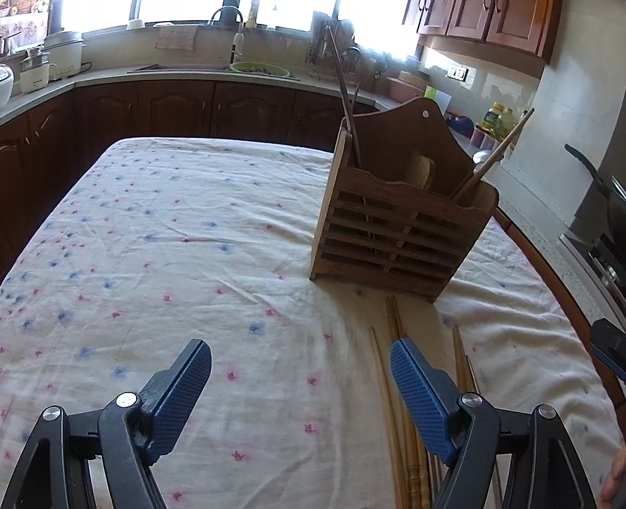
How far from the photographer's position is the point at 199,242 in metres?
0.277

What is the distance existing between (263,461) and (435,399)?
124 millimetres

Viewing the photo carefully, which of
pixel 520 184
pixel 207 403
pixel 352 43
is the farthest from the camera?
pixel 352 43

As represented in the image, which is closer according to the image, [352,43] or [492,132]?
[492,132]

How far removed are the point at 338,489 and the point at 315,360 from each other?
3.89 inches

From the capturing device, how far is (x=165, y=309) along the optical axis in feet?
0.680

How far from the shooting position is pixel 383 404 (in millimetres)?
191

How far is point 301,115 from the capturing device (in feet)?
3.894

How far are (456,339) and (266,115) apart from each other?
1191 mm

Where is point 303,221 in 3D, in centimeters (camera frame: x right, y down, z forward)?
(-1.1, -4.0, 34.7)

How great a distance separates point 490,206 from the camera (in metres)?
0.219

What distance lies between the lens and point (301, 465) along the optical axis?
0.476ft

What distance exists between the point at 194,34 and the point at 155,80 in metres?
0.584

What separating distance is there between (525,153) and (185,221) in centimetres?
102.7

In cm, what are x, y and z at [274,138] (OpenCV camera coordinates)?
(-17.1, -53.0, 123.9)

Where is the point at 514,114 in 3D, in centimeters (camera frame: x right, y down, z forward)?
(90.9, -63.1, 95.6)

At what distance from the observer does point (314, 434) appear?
0.537ft

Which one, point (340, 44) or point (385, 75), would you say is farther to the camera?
point (385, 75)

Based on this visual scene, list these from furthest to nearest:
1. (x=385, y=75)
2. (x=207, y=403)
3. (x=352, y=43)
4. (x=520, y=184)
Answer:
(x=385, y=75) > (x=352, y=43) > (x=520, y=184) > (x=207, y=403)

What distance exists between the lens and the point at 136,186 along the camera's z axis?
1.086ft

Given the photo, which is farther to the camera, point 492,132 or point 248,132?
point 248,132

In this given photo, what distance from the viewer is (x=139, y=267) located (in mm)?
231

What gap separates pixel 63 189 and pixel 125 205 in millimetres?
1174
